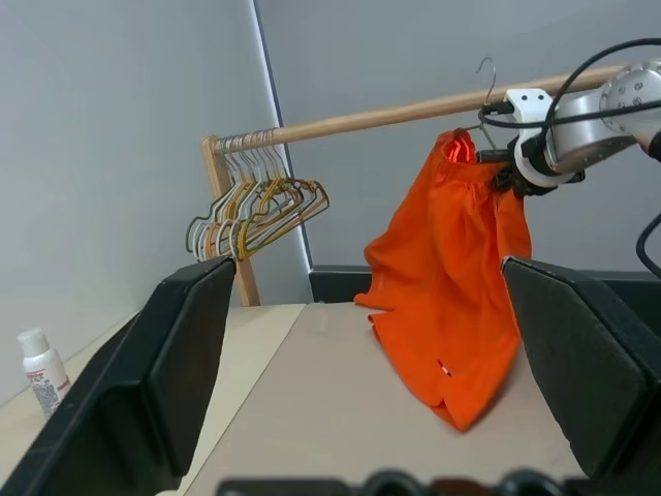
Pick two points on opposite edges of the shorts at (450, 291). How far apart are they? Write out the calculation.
Physical size ~ 26.3 cm
Endpoints: (397, 372), (515, 193)
Size in pixels = sqrt((515 - 397)**2 + (372 - 193)**2) = 214 px
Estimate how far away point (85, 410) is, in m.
0.059
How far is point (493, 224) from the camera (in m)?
0.515
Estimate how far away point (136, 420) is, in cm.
6.5
